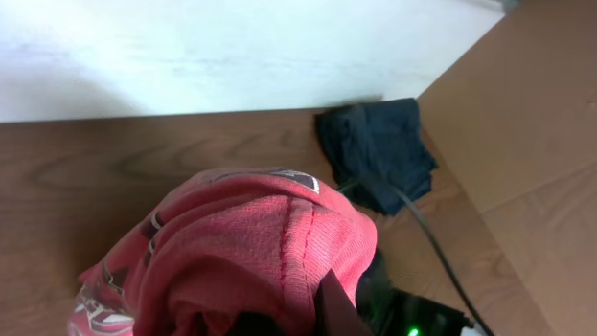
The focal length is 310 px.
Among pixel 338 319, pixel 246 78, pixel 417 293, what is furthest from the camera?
pixel 417 293

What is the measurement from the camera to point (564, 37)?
2.289ft

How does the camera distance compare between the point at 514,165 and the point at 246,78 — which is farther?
the point at 514,165

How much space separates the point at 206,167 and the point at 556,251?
871 mm

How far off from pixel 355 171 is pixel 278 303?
24.30 inches

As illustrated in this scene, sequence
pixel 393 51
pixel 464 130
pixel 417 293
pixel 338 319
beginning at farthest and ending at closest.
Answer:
pixel 464 130, pixel 393 51, pixel 417 293, pixel 338 319

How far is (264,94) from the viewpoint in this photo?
0.675 m

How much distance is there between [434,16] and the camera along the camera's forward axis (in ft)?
2.200

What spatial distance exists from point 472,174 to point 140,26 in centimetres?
91.0

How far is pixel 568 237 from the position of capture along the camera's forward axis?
2.464ft

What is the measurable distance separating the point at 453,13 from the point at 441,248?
21.70 inches

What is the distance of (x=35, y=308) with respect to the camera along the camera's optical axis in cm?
38.4

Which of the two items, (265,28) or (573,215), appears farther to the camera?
(573,215)

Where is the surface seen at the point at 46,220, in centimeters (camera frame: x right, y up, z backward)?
(-35.6, -7.4, -43.4)

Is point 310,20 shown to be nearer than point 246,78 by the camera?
Yes

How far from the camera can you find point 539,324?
2.601ft

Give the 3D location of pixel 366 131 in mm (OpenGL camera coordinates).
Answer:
(149, 80, -683)

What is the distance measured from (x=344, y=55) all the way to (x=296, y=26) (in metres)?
0.161

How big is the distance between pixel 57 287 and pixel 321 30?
0.571 metres

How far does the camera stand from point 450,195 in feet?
2.950

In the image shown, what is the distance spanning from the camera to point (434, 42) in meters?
0.765

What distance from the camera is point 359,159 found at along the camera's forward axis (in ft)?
2.193

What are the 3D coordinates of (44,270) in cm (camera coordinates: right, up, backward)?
(-33.6, -13.6, -40.6)
